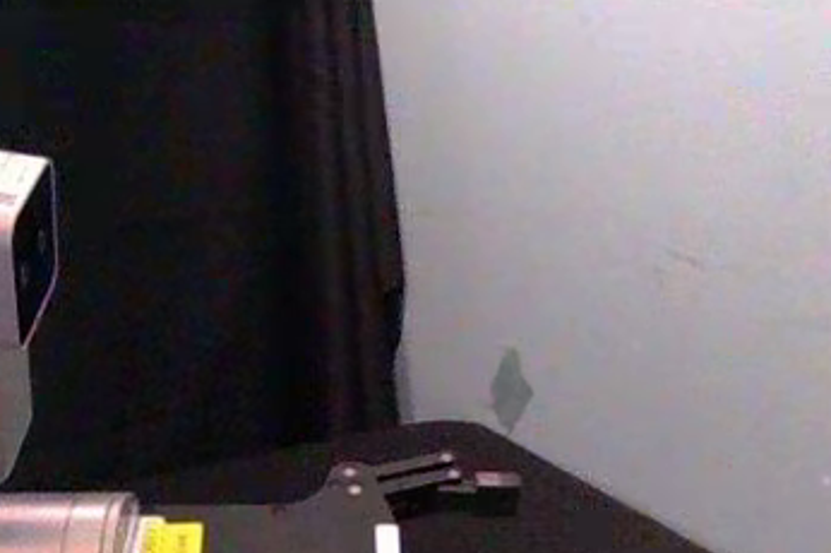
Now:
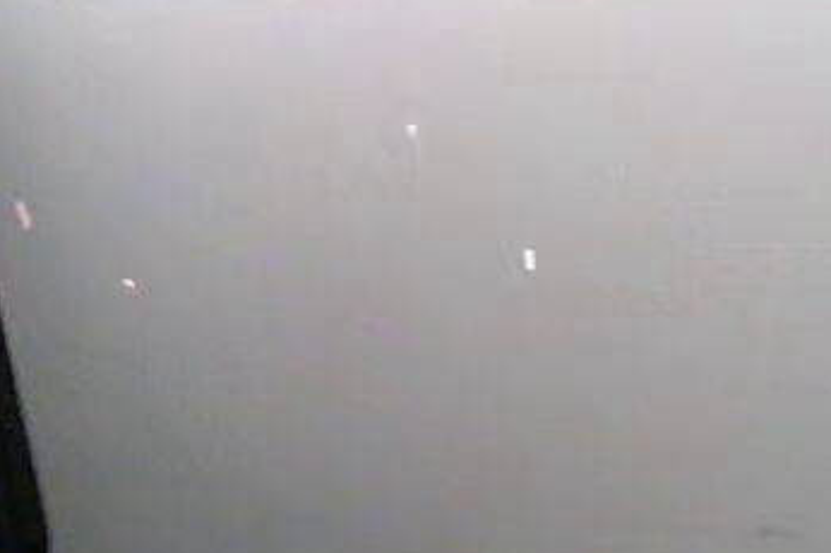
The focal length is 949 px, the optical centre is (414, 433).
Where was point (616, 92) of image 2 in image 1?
out of view
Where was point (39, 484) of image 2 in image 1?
[401, 223]
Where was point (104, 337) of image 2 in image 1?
[491, 41]
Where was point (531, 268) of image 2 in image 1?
out of view
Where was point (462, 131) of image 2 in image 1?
out of view
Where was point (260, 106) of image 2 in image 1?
out of view
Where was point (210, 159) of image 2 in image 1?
out of view
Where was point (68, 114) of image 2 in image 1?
out of view
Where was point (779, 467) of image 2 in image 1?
out of view
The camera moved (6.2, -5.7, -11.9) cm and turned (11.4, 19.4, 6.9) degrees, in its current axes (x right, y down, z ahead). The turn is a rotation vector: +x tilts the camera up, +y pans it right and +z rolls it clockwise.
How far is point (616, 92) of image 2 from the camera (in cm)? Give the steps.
Match in image 1: out of view, so can't triangulate
Depth by eye: about 47.0 cm
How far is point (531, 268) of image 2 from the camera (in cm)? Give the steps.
Match in image 1: out of view, so can't triangulate
Depth by eye: about 52.4 cm
